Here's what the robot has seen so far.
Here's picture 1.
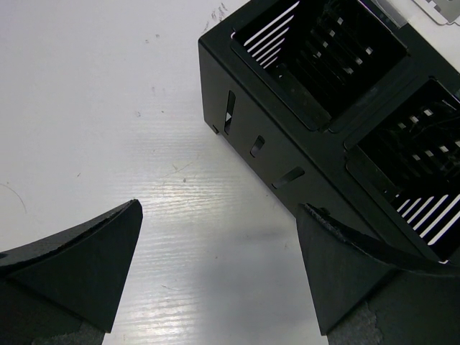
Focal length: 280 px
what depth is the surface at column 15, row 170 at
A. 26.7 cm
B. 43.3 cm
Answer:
A
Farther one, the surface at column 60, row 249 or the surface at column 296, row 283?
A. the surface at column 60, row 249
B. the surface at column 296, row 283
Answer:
B
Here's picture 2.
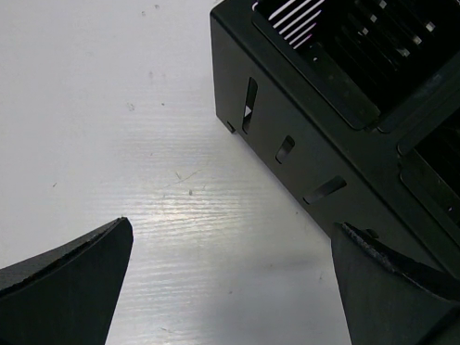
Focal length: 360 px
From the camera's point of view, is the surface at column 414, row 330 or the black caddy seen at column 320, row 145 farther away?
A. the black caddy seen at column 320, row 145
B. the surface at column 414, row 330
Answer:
A
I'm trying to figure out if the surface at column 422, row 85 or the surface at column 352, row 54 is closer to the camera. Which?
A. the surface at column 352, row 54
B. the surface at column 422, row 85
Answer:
B
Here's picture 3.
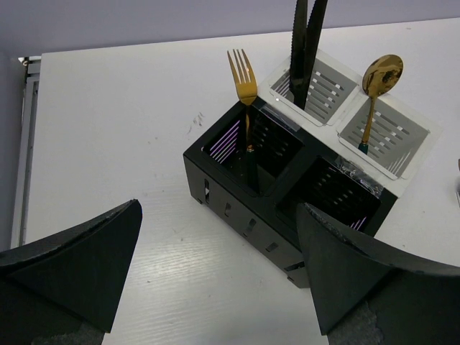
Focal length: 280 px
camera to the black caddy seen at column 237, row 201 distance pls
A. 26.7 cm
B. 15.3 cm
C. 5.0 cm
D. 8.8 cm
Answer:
A
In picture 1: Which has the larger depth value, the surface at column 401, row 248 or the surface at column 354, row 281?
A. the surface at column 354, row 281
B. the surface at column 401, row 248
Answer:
B
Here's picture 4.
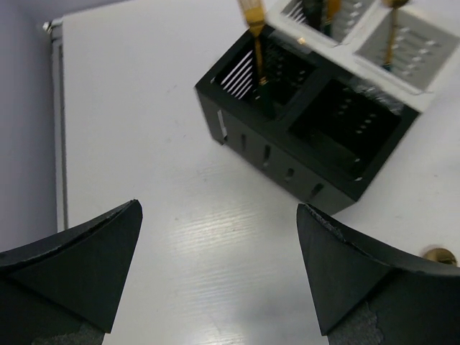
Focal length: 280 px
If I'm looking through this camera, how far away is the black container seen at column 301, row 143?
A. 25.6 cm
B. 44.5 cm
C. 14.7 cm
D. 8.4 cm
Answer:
A
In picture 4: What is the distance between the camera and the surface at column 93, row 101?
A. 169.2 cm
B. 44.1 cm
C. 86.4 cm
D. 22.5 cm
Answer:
B
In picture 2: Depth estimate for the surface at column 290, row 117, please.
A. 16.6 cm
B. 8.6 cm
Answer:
A
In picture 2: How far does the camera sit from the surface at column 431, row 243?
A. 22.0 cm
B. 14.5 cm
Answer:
B
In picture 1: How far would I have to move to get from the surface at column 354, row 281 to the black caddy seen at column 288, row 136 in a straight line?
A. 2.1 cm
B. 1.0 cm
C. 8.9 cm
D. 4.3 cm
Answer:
C
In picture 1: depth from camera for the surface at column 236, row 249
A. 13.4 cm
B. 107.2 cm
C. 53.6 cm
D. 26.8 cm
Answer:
D
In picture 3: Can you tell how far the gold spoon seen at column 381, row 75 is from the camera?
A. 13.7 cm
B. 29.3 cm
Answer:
B
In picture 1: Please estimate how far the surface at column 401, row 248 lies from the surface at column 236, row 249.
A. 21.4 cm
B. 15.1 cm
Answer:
B
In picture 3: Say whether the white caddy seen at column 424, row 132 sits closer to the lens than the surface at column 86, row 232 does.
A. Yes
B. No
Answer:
B
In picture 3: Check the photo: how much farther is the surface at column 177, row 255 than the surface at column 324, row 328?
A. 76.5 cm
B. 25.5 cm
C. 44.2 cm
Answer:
B
